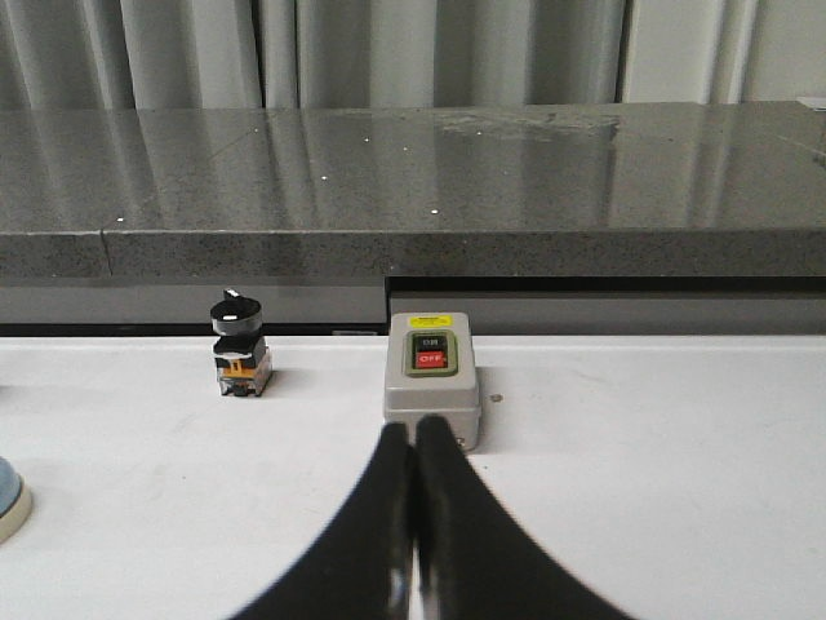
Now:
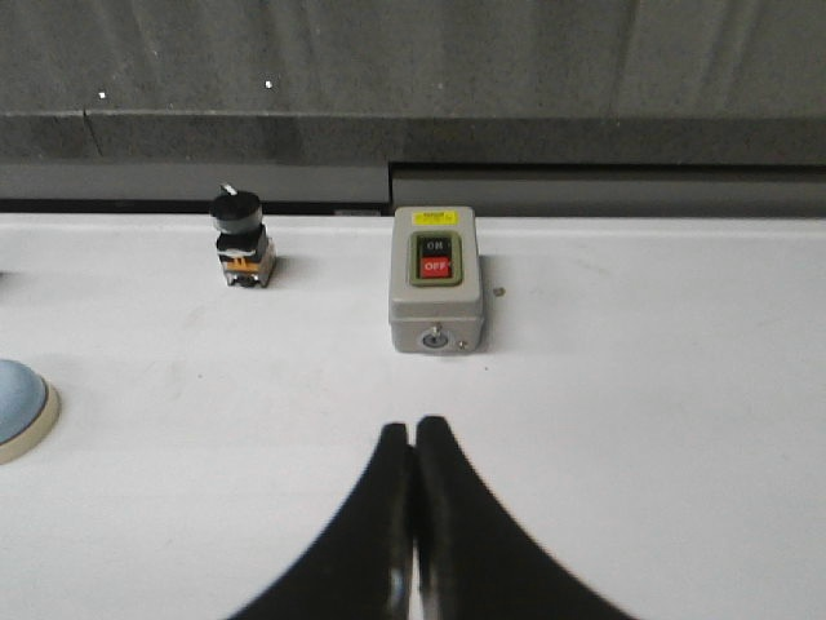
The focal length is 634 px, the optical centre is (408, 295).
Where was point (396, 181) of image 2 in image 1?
[394, 299]
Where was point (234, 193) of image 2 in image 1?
[236, 295]
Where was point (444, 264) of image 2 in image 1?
[439, 357]
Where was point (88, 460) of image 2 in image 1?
[54, 559]
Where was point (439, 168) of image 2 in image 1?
[434, 288]
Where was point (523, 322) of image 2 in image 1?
[522, 424]
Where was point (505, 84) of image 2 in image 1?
[494, 210]
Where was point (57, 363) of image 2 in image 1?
[37, 466]
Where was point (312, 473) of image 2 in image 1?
hidden
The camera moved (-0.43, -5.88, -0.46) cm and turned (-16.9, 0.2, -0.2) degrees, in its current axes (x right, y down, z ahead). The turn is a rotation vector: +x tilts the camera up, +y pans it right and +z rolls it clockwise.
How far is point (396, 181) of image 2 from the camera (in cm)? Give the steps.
Match in image 1: (394, 299)
Lens distortion: small
With the camera's turn undone = (394, 299) rotated by (16.9, -0.2, 0.2) degrees = (391, 107)
Disparity in y = 107 - 181 = -74 px
Pixels from centre = 107 - 295 = -188 px
Depth = (focal length * move down - pixels from centre * move ahead) / disparity = (634 * (-5.88) - (-188) * (-0.46)) / (-74) = (-3727.92 - 86.48) / (-74) = -3814.4 / (-74) = 51.5 cm
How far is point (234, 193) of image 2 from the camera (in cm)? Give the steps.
Match in image 1: (236, 295)
Lens distortion: small
With the camera's turn undone = (236, 295) rotated by (16.9, -0.2, 0.2) degrees = (226, 102)
Disparity in y = 102 - 193 = -91 px
Pixels from centre = 102 - 295 = -193 px
Depth = (focal length * move down - pixels from centre * move ahead) / disparity = (634 * (-5.88) - (-193) * (-0.46)) / (-91) = (-3727.92 - 88.78) / (-91) = -3816.7 / (-91) = 41.9 cm
